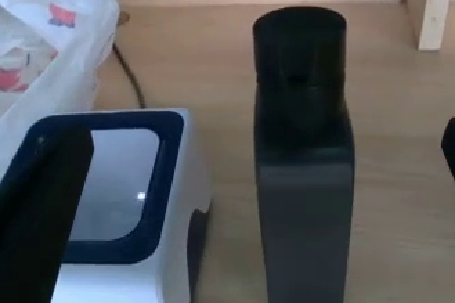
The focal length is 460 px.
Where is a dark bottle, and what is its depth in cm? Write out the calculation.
Position in the image: (304, 154)
Edges: (256, 161), (354, 160)
Size in pixels = sqrt((354 - 256)^2 + (161 - 160)^2) = 98 px
Real size: about 3.3 cm
Depth = focal length * real size / size in pixels = 460 * 3.3 / 98 = 15.5 cm
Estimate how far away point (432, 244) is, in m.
0.243
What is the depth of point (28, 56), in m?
0.457
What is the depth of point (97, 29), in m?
0.314
